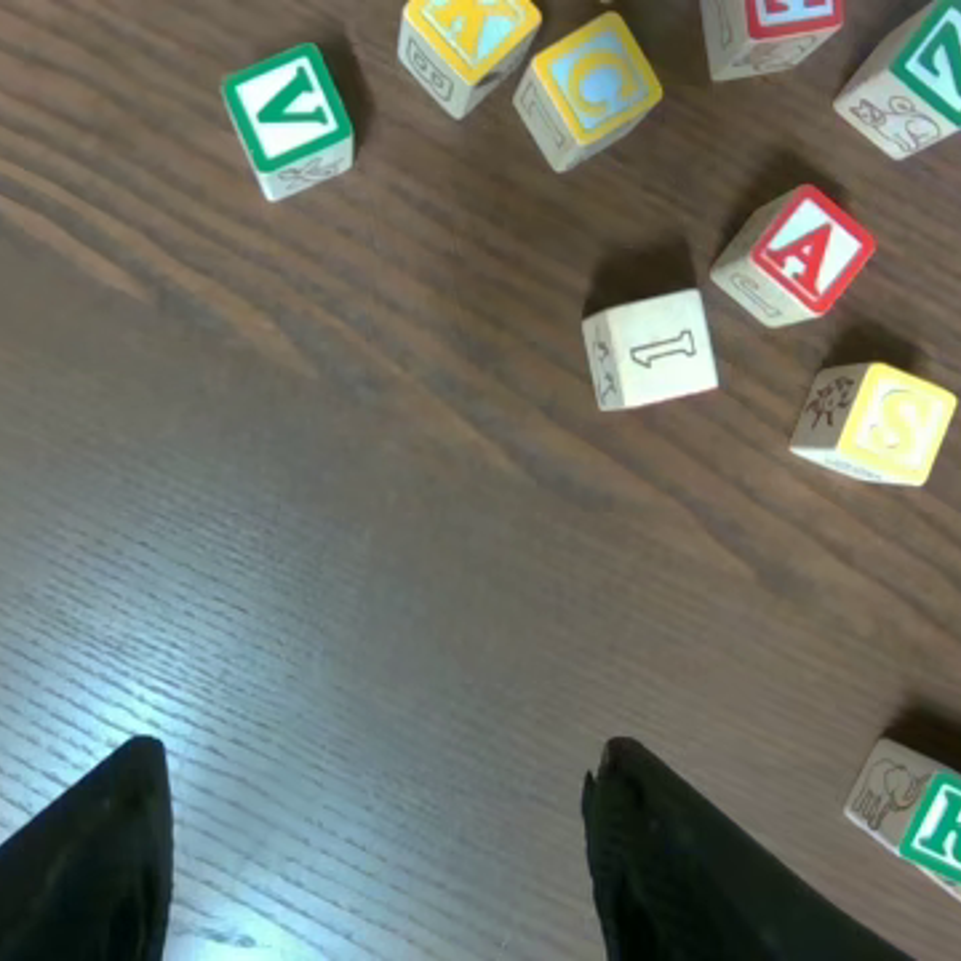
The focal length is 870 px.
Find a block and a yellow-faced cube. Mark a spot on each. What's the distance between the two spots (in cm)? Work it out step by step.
Block: at (278, 94), depth ≈ 24.9 cm
Yellow-faced cube: at (879, 415), depth ≈ 25.8 cm
Gap in the image plane ≈ 20.1 cm
Depth gap = 25.8 - 24.9 = 0.9 cm
Straight-line distance = √(gap in the image plane² + depth gap²) = √(20.1² + 0.9²) = 20.1 cm
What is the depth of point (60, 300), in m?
0.28
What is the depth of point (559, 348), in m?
0.28
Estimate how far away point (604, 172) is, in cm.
28.3
